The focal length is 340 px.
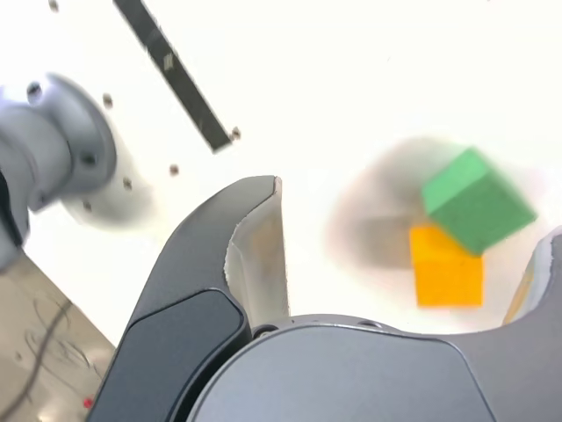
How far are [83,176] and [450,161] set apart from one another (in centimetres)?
27.7

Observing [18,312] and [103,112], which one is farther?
[18,312]

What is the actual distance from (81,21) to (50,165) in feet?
0.338

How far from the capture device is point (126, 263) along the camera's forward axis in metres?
0.346

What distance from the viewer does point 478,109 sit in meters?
0.200

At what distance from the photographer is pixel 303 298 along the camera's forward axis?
309mm

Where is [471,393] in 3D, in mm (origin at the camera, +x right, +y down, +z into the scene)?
(28, 26, 49)

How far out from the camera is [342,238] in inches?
10.53

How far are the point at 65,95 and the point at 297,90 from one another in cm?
17.3

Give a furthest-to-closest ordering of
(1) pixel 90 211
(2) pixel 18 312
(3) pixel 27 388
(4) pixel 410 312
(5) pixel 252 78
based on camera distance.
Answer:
(3) pixel 27 388
(2) pixel 18 312
(1) pixel 90 211
(4) pixel 410 312
(5) pixel 252 78

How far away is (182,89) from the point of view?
9.43 inches

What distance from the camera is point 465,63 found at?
190 millimetres

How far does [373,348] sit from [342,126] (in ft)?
0.614

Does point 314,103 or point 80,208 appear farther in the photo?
point 80,208

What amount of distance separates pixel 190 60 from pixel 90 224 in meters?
0.199

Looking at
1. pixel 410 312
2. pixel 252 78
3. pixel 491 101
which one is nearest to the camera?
pixel 491 101

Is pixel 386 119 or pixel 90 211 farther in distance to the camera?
pixel 90 211

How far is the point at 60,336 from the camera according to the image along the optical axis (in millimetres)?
2118

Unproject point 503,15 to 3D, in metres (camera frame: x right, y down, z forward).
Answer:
(0.116, -0.101, 0.176)

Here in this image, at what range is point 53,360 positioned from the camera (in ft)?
7.505

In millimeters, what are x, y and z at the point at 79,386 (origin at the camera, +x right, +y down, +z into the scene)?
(-1387, 1220, 2367)

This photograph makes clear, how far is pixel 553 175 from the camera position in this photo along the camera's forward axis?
20.7 cm

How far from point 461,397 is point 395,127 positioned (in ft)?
0.629
